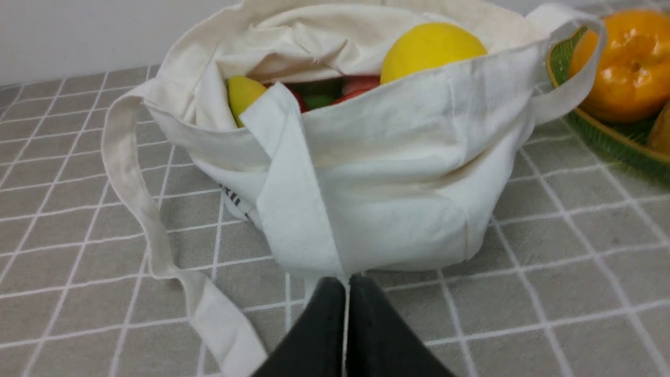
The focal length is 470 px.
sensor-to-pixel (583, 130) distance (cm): 37.5
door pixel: not in frame
